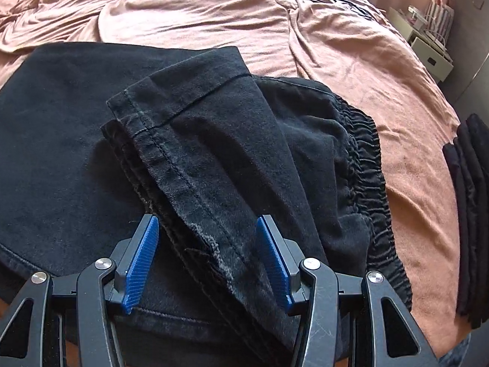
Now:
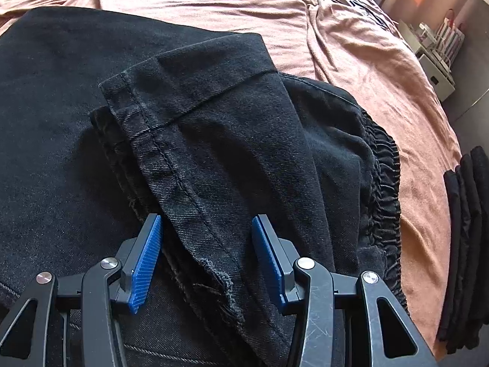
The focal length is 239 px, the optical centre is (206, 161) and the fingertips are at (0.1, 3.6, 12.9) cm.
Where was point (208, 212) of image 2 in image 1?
[198, 187]
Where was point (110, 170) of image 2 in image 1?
[120, 167]
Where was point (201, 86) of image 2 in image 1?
[186, 93]
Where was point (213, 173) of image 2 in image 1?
[200, 157]
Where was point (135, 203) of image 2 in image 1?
[138, 187]
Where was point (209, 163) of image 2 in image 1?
[196, 150]
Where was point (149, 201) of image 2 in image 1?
[149, 183]
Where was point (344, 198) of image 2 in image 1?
[318, 170]
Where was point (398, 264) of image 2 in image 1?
[389, 232]
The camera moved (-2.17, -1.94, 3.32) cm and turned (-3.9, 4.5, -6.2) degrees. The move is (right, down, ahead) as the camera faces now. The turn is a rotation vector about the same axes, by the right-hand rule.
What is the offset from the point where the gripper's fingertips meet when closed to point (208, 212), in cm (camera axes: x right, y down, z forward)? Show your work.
In image 1: (198, 187)
Lens distortion: small
With the camera's turn undone = (198, 187) rotated by (3.9, -4.5, 6.2) degrees = (177, 169)
Parallax in y = 169 - 212 = -43 px
Pixels from centre = 169 - 161 = 8 px
Depth = (focal length * move down - pixels from centre * move ahead) / parallax = (239 * (-1.94) - 8 * 3.32) / (-43) = (-463.66 - 26.56) / (-43) = -490.22 / (-43) = 11.4 cm
Right of the camera = (x - centre x) * depth / focal length = (208 - 206) * 11.4 / 239 = 0.1 cm
Down from the camera = (y - centre y) * depth / focal length = (212 - 161) * 11.4 / 239 = 2.4 cm
From the fingertips = (right, down, depth) - fingertips = (0.1, 2.4, 11.4) - (0.1, 3.6, 12.9) = (0.0, -1.2, -1.5) cm
Between the fingers? maybe
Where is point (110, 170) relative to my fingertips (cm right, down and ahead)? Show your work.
In image 1: (120, 167)
Lens distortion: small
With the camera's turn undone = (120, 167) rotated by (3.9, -4.5, 6.2) degrees = (99, 140)
Parallax in y = 140 - 170 = -30 px
Pixels from centre = 140 - 161 = -21 px
Depth = (focal length * move down - pixels from centre * move ahead) / parallax = (239 * (-1.94) - (-21) * 3.32) / (-30) = (-463.66 - (-69.72)) / (-30) = -393.94 / (-30) = 13.1 cm
Right of the camera ≈ -5.6 cm
Down from the camera ≈ 0.5 cm
From the fingertips = (right, down, depth) - fingertips = (-5.6, 0.5, 13.1) - (0.1, 3.6, 12.9) = (-5.7, -3.1, 0.2) cm
Between the fingers? no
